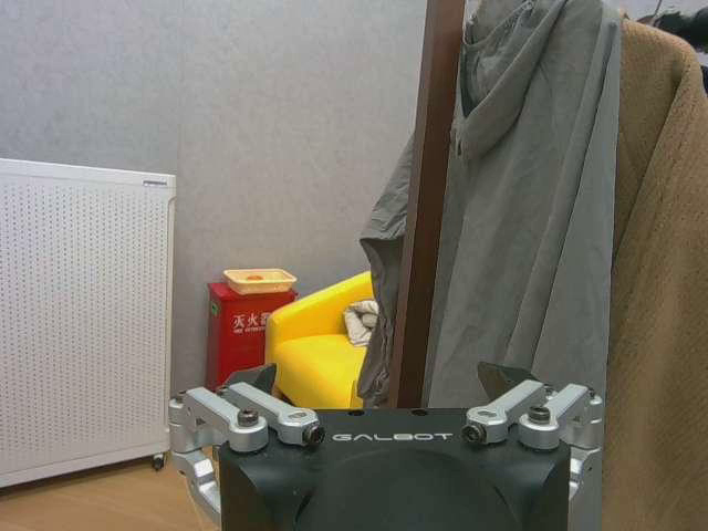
the yellow chair camera distance: 1.75 m.
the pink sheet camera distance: Not in the image.
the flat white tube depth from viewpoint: Not visible.
